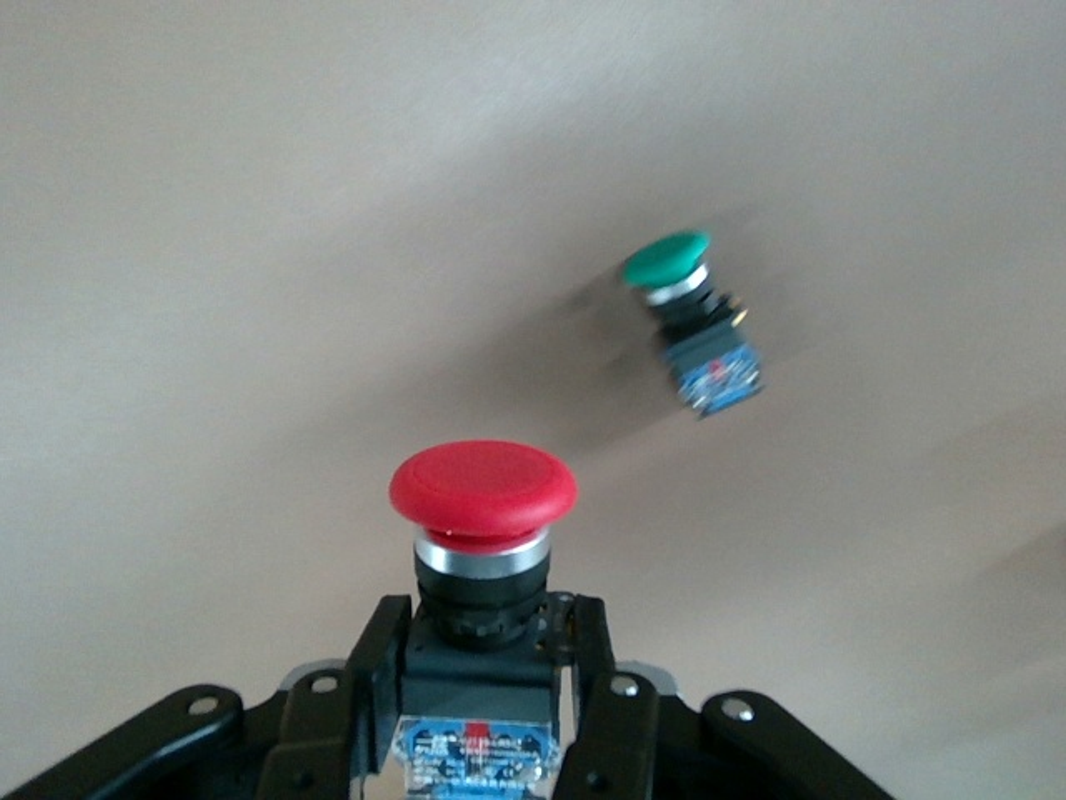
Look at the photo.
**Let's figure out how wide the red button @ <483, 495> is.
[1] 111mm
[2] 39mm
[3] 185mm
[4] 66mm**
2

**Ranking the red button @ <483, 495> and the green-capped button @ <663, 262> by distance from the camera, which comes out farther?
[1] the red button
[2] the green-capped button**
2

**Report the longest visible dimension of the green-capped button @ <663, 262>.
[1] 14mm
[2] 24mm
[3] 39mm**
3

